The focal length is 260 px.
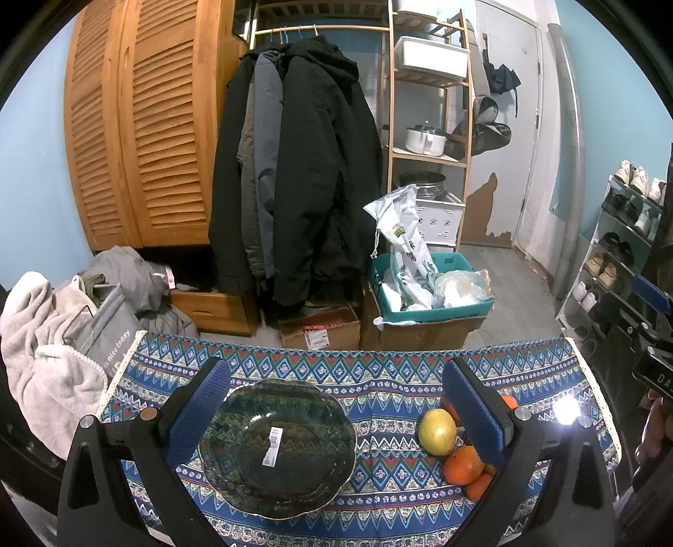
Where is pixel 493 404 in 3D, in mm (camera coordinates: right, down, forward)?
(54, 41, 68)

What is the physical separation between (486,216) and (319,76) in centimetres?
162.5

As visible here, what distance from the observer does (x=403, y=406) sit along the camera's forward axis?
400 millimetres

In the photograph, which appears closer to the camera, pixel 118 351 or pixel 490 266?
pixel 118 351

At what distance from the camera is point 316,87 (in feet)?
1.630

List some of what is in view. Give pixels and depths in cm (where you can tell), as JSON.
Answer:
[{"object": "yellow apple", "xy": [437, 431], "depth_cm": 31.9}, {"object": "blue patterned tablecloth", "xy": [387, 379], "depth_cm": 43.0}, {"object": "dark green glass plate", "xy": [277, 446]}, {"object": "shoe rack", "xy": [617, 261]}, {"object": "teal bin", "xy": [433, 302], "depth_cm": 70.6}]

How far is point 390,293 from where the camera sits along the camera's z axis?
74.1cm

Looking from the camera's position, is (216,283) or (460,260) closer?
(460,260)

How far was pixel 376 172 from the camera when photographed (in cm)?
76.7

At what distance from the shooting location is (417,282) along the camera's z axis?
719 millimetres

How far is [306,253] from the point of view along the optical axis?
65.4 centimetres

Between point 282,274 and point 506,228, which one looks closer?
point 282,274

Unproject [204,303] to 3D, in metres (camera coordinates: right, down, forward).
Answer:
(-0.500, 0.077, 0.899)

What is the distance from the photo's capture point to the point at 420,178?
0.916 m

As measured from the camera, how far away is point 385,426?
361 mm

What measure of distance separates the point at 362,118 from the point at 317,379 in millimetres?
807

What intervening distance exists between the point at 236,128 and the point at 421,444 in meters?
0.781

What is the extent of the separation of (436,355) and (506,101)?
5.812 feet
